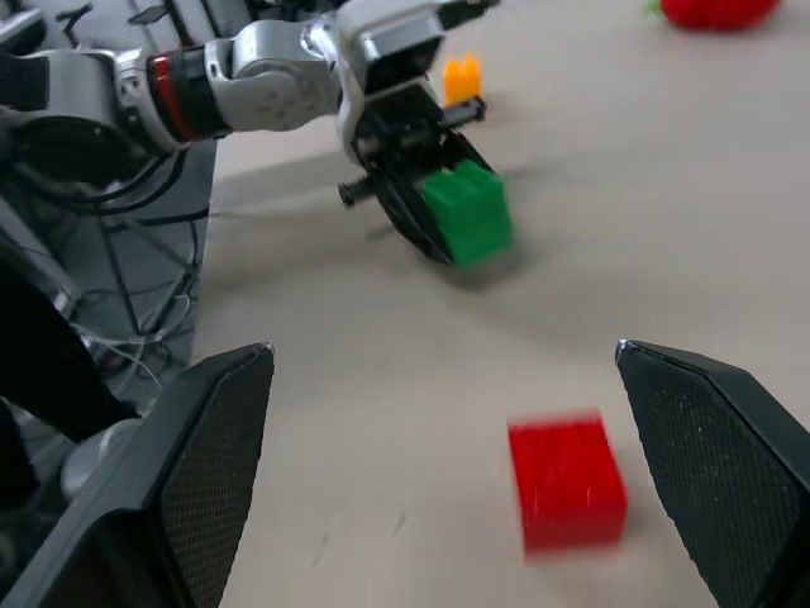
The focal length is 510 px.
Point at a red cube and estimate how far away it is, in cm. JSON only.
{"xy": [572, 497], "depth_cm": 14.4}
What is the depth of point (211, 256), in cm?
35.2
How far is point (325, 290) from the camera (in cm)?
29.5
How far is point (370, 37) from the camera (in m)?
0.234
